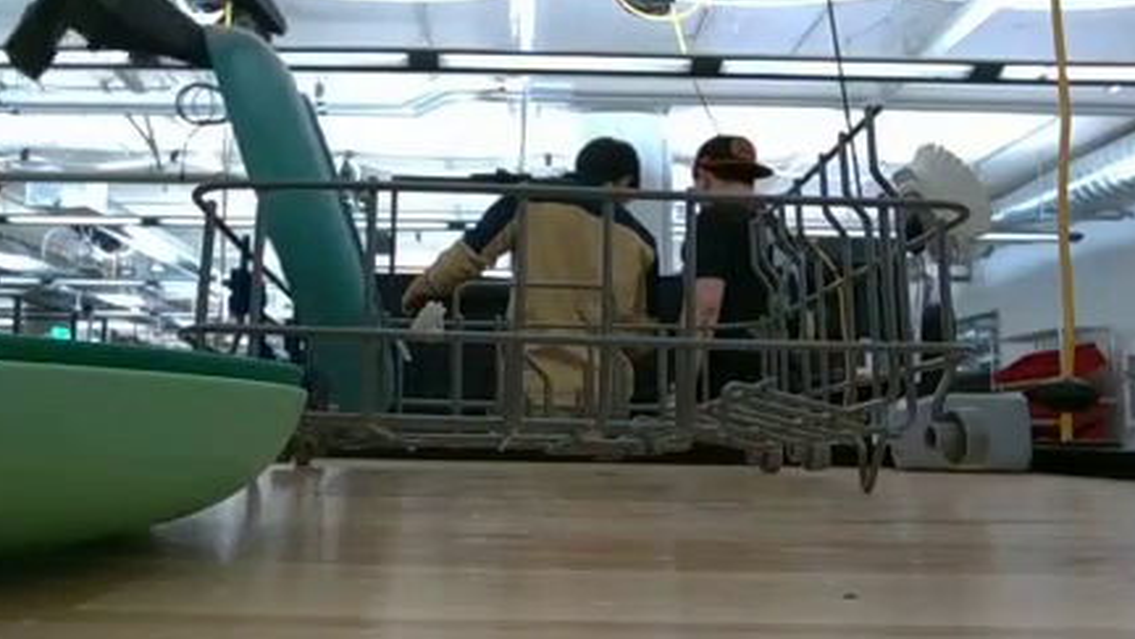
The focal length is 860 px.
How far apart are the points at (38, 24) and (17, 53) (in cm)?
2.3
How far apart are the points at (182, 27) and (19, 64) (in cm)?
8.4
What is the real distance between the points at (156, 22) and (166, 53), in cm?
1.6
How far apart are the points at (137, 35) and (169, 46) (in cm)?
1.6
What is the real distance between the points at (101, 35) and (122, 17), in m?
0.014
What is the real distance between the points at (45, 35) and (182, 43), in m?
0.065
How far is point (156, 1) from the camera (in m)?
0.459
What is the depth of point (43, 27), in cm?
43.2
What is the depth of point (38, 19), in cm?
43.1
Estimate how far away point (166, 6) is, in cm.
46.3
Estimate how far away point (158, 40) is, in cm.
44.5
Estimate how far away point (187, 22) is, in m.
0.467
